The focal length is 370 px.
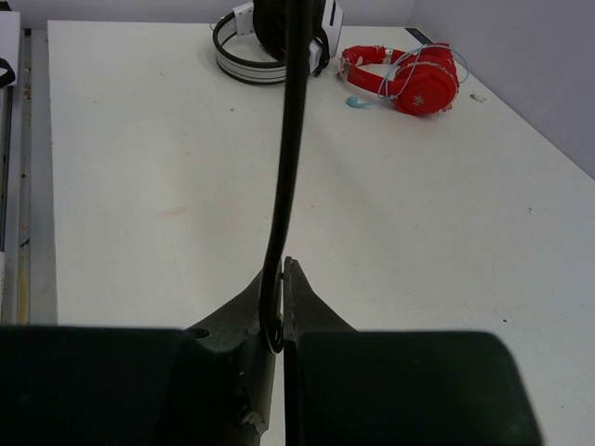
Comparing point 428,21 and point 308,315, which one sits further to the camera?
point 428,21

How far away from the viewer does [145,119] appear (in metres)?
0.437

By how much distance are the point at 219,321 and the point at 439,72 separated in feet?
1.734

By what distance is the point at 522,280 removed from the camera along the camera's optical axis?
0.388m

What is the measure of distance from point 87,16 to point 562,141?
78.4 centimetres

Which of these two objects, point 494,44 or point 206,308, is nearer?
point 206,308

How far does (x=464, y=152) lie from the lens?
52.0cm

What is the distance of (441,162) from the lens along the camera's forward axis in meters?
0.496

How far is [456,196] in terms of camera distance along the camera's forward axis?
1.493 ft

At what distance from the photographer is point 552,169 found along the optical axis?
0.538m

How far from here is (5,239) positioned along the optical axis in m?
0.316

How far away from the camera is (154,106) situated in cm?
45.5

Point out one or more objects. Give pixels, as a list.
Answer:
- thin dark cable [290,139]

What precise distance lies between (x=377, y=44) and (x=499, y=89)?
240 mm

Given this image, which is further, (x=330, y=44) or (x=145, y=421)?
(x=330, y=44)

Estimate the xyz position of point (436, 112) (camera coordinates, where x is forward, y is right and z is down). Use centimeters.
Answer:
(57.6, 22.1, -18.4)

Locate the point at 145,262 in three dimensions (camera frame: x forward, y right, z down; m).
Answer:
(0.317, -0.133, 0.030)

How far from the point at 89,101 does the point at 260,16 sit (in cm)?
28.1
